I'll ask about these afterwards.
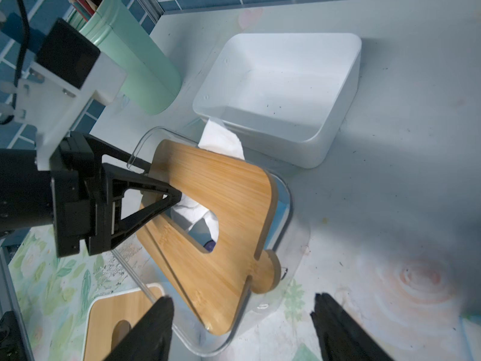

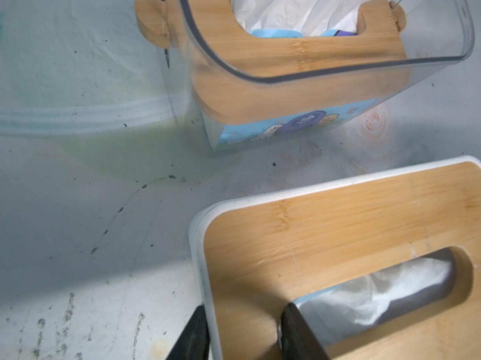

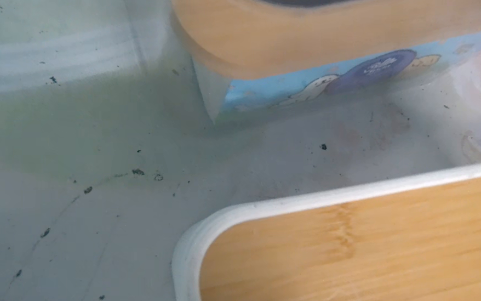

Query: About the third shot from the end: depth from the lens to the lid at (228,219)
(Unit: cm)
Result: Maybe 14cm.
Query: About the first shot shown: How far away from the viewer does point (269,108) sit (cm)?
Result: About 31cm.
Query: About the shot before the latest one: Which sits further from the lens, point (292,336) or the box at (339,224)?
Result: The box at (339,224) sits farther back.
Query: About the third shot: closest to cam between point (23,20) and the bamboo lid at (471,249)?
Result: Looks like the bamboo lid at (471,249).
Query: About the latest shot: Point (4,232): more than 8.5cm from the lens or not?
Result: yes
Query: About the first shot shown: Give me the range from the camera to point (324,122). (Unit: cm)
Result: Point (324,122) sits about 20cm away.
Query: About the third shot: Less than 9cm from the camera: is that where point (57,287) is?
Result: no
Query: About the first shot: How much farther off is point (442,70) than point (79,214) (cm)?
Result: I'd say 9cm.
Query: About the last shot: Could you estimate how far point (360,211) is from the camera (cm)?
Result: Around 9cm.
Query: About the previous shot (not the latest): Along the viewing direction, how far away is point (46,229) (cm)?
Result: Roughly 14cm.
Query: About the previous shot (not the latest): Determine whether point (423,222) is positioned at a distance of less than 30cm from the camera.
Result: yes
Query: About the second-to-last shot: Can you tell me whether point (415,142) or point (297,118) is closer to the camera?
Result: Point (297,118), it seems.
